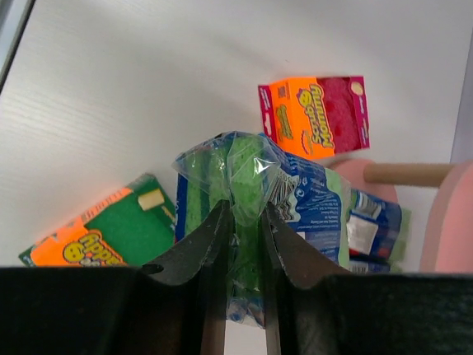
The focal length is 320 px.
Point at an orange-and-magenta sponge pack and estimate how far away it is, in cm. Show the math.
Location: (315, 117)
Edges: (310, 77), (319, 157)
Size in the image = sqrt((319 - 310)^2 + (157 - 77)^2) = 81 px
True size: about 10.1 cm
Depth = focal length * true size / size in the image = 320 * 10.1 / 81 = 39.9 cm
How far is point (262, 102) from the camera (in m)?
0.412
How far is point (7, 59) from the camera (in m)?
0.278
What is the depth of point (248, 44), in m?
0.401
